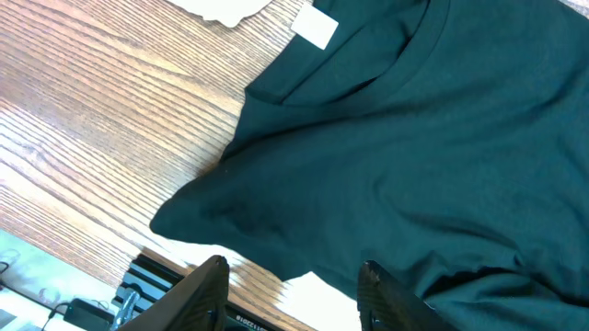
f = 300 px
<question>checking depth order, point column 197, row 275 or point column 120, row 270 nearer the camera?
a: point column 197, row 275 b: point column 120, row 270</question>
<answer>a: point column 197, row 275</answer>
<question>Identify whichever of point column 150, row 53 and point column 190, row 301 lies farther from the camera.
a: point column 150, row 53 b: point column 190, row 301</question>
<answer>a: point column 150, row 53</answer>
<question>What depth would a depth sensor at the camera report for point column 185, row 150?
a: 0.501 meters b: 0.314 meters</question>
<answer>b: 0.314 meters</answer>
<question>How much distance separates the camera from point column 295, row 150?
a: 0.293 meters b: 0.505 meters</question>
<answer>a: 0.293 meters</answer>
